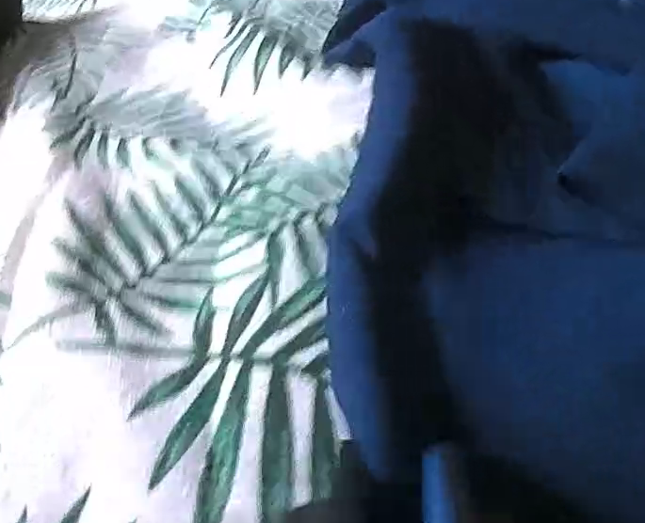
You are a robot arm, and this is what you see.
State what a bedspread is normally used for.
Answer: It is used to cover a bed.
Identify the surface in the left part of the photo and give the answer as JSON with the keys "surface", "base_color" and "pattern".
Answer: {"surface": "cloth", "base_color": "white", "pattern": "green leaves"}
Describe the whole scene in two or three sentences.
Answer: A piece of dark blue fabric with folds and deep shadows fills the right side of the view. On the left is a white cloth printed with green leaves, brightly lit in places. Some dark shapes show along the bottom edge.
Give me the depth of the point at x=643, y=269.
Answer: About 16cm
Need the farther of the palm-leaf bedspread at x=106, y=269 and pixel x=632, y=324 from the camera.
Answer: The palm-leaf bedspread at x=106, y=269
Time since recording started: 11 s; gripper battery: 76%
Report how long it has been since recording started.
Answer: 11 seconds
